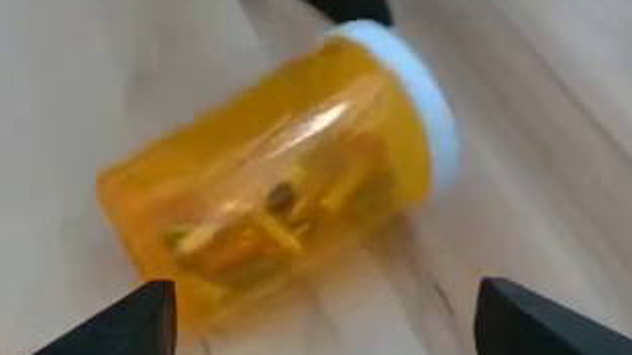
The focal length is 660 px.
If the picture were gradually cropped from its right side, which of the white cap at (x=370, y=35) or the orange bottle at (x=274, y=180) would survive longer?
The orange bottle.
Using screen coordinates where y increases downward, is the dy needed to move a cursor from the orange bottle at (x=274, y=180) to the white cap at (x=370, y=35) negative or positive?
Negative.
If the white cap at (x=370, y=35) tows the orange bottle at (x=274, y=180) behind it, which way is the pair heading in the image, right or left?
Right.
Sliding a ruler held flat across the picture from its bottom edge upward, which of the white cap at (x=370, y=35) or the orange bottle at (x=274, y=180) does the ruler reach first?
The orange bottle.
